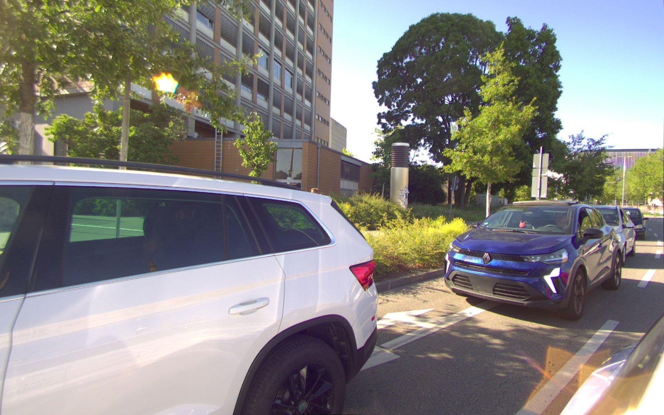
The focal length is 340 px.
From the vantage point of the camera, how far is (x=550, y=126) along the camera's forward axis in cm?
2868

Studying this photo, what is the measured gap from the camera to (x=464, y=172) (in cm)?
1183

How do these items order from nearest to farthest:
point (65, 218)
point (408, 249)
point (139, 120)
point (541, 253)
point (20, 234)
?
point (20, 234) → point (65, 218) → point (541, 253) → point (408, 249) → point (139, 120)

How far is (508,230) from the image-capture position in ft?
17.5

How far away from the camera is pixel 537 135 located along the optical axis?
31962 mm

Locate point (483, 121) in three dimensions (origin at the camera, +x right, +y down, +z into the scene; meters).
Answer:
(5.21, -2.63, 11.44)

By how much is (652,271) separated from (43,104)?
472 inches

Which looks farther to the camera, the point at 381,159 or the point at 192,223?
the point at 381,159

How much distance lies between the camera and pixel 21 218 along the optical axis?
129cm

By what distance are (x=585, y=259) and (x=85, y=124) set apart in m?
24.5

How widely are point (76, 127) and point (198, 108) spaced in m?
20.4

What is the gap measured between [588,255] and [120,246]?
19.3 ft

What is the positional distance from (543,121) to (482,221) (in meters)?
29.8

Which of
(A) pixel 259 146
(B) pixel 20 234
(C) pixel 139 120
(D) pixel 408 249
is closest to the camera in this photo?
(B) pixel 20 234

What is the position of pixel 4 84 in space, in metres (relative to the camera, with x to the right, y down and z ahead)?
(-3.60, -1.28, 3.82)

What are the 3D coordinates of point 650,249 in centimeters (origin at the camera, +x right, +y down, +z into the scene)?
(1160, 160, 1233)

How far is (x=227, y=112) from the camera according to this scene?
447 cm

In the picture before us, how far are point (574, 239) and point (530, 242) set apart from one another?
836 millimetres

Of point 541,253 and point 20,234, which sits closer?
point 20,234

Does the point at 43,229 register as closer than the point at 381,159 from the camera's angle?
Yes

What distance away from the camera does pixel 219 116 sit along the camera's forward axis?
454 centimetres

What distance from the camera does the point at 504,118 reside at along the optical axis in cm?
1126

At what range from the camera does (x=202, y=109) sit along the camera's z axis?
4.45 meters
